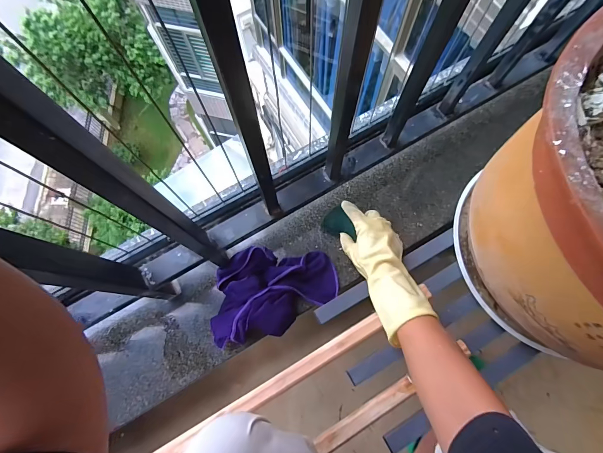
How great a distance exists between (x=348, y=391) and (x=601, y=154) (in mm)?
595

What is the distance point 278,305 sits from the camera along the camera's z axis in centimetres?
54.7

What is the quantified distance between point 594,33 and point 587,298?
260 millimetres

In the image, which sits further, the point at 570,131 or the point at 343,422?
the point at 343,422

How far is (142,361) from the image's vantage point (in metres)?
0.55

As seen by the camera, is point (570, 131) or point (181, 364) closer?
point (570, 131)

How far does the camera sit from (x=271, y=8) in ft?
7.03

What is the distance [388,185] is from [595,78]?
34.9 cm

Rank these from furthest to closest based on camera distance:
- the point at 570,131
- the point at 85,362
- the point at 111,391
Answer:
1. the point at 111,391
2. the point at 570,131
3. the point at 85,362

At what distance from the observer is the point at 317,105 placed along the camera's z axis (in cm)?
275.6

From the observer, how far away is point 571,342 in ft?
1.22

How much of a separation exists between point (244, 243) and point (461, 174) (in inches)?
18.54

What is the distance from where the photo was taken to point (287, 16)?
7.186 ft

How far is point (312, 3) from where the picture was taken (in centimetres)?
192.2

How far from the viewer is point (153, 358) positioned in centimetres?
55.4

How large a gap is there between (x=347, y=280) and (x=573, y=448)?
57.6 cm

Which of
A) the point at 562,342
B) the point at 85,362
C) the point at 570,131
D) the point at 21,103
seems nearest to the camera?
the point at 21,103

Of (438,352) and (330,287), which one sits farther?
(330,287)

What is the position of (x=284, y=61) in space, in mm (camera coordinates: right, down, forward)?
(-144, -1381, 2572)

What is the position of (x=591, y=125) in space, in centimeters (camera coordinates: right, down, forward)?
(29.8, -10.4, 31.5)

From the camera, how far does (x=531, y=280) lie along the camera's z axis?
374 millimetres

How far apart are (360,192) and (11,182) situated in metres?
0.57

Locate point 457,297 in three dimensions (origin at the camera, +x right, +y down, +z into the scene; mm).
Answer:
(273, 124, 540)
